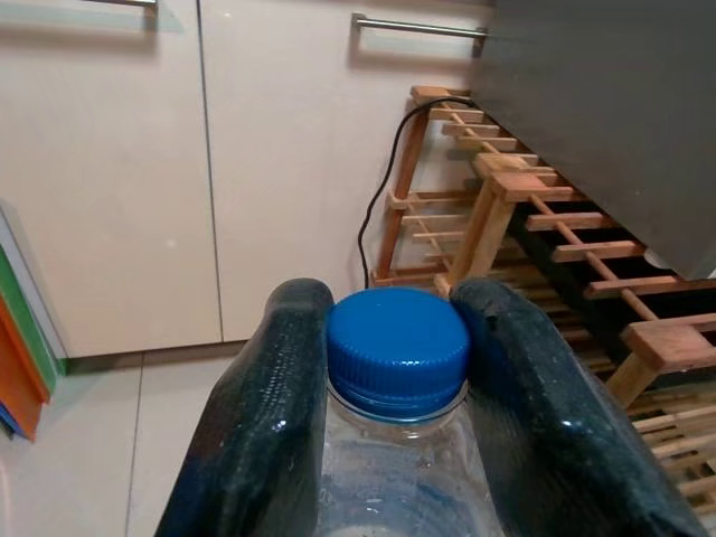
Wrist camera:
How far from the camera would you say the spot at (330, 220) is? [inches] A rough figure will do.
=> 30
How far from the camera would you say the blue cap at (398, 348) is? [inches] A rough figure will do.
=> 3
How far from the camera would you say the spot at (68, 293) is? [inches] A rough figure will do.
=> 29
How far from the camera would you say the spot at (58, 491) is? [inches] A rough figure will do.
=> 29
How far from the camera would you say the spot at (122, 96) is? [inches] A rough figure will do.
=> 22
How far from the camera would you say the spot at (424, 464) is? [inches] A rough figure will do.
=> 3
